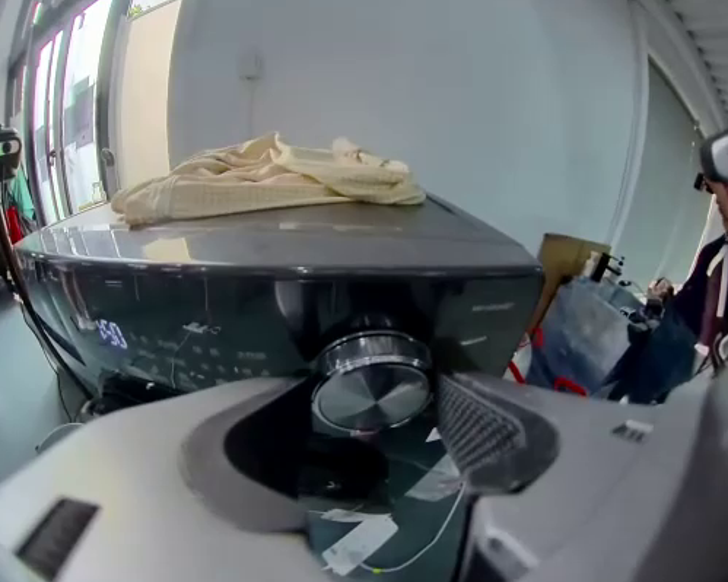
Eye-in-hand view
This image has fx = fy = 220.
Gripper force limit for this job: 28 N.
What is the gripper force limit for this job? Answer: The gripper force limit is 28 N.
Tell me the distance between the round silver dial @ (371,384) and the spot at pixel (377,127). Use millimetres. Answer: Somewhere around 815 mm.
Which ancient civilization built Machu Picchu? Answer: The Inca
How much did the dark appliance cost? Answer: Can't tell from the photo.
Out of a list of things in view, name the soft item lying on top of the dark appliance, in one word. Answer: Cloth
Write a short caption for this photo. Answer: A gripper reaches toward the round knob of a dark appliance with a pale yellow cloth lying on top.
